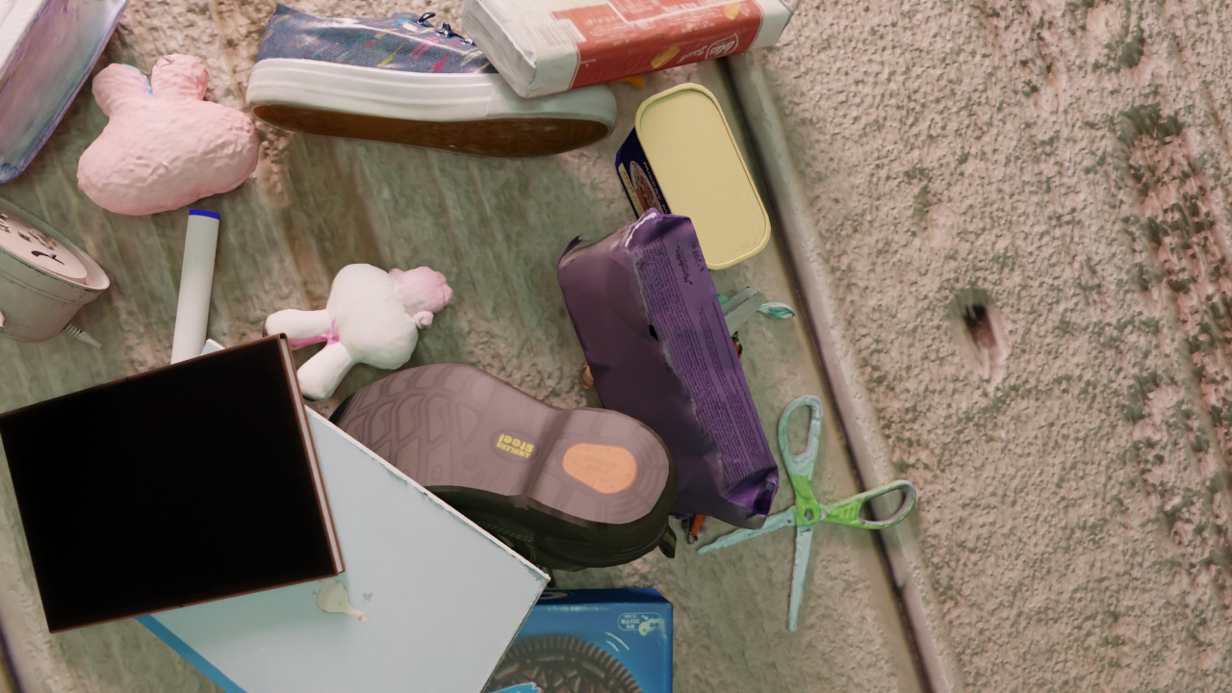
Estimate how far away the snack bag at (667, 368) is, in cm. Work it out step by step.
Edges: (639, 218), (750, 528)
Real size ≈ 20.9 cm
Size in pixels = √((750 - 639)² + (528 - 218)²) = 329 px
Focal length ≈ 880 px
Depth = focal length × real size / size in pixels = 880 × 20.9 / 329 = 55.9 cm
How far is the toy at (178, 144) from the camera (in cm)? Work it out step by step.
Edges: (79, 158), (258, 157)
Real size ≈ 11.4 cm
Size in pixels = √((258 - 79)² + (158 - 157)²) = 179 px
Depth = focal length × real size / size in pixels = 880 × 11.4 / 179 = 56.0 cm
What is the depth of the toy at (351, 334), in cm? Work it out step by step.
Edges: (297, 379), (450, 286)
Real size ≈ 11.7 cm
Size in pixels = √((450 - 297)² + (379 - 286)²) = 179 px
Depth = focal length × real size / size in pixels = 880 × 11.7 / 179 = 57.5 cm
